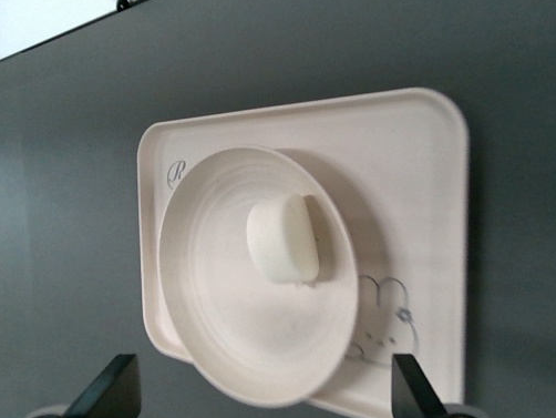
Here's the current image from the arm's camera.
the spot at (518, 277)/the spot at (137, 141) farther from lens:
spot at (137, 141)
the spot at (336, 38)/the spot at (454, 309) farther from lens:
spot at (336, 38)
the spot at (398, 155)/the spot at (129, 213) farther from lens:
spot at (129, 213)
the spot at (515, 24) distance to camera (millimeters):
238
